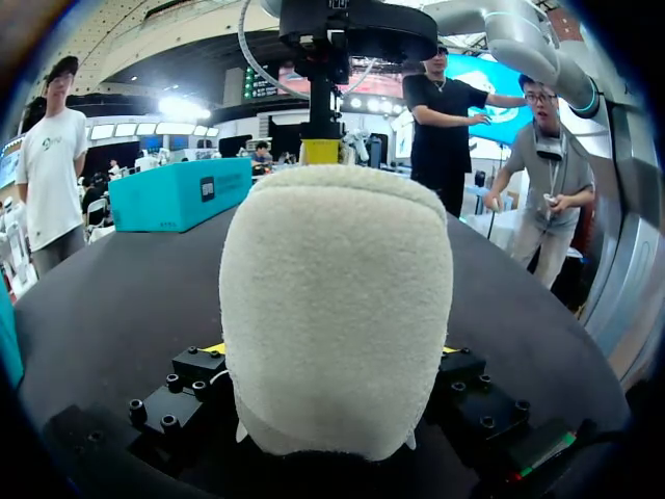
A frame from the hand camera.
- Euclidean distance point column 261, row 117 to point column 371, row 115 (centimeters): 276.1
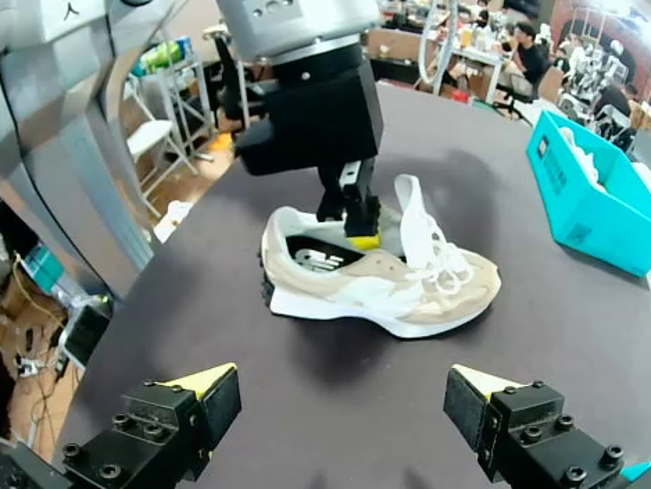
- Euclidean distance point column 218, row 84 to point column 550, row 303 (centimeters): 231.5
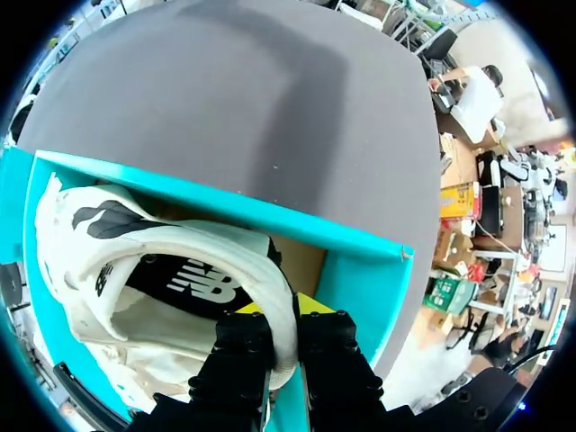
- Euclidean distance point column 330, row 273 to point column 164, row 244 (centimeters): 17.9
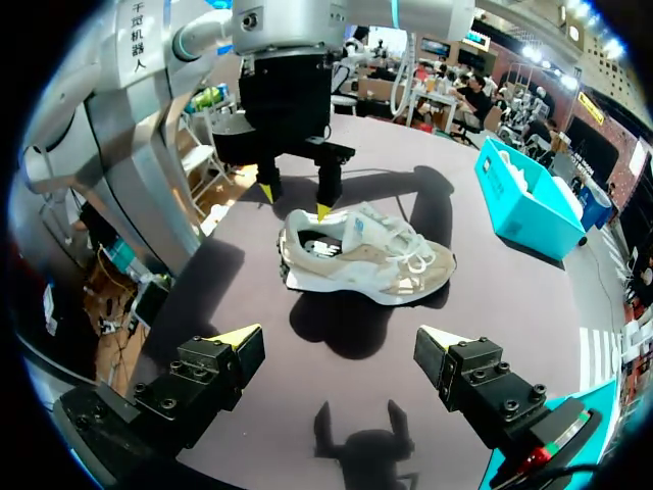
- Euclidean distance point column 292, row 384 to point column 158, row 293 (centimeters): 91.1
